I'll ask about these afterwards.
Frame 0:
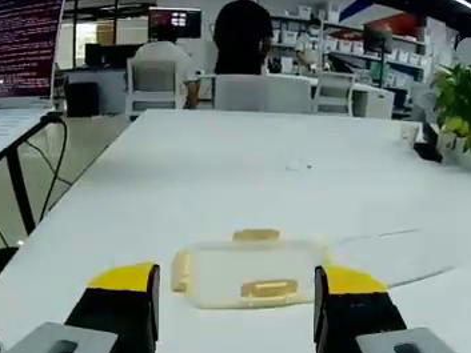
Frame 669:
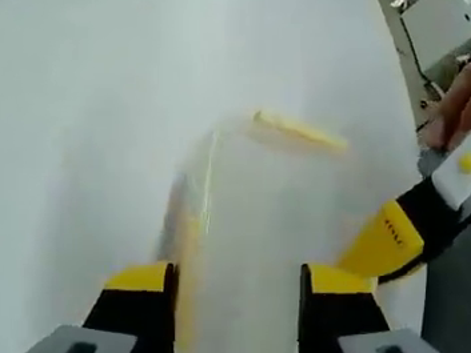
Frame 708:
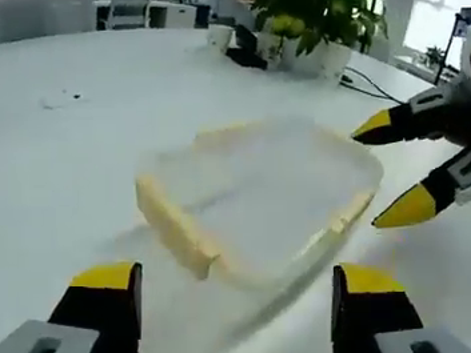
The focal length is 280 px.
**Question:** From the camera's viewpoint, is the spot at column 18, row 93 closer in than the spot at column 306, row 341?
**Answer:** no

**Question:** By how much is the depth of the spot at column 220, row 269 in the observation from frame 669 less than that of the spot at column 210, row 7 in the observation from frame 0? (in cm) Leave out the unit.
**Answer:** 457.9

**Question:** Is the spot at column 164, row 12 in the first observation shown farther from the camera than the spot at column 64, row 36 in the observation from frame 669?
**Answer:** yes

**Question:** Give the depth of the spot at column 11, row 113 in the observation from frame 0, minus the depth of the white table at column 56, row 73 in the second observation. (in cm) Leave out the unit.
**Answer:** 21.5

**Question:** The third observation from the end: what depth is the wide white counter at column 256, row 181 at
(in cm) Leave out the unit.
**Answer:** 57.0

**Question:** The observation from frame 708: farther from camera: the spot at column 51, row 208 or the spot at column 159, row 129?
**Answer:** spot at column 159, row 129

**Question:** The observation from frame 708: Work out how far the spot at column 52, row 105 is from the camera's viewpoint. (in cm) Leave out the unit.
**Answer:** 33.4

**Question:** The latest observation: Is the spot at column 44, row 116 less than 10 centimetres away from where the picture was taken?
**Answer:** no

